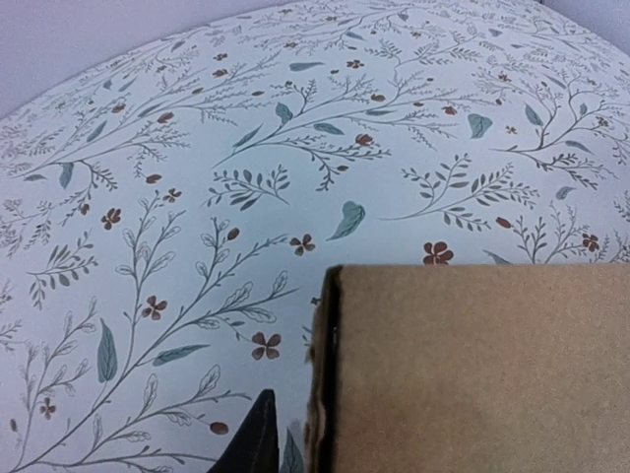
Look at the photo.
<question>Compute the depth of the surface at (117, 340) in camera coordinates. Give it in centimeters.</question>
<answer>around 14.6 cm</answer>
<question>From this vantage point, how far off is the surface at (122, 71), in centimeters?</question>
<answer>around 33.2 cm</answer>
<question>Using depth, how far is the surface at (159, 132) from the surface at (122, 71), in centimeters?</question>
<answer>around 18.4 cm</answer>
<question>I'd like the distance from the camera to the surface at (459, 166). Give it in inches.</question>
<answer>around 7.6 in</answer>
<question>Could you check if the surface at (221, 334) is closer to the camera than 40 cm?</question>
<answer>yes</answer>
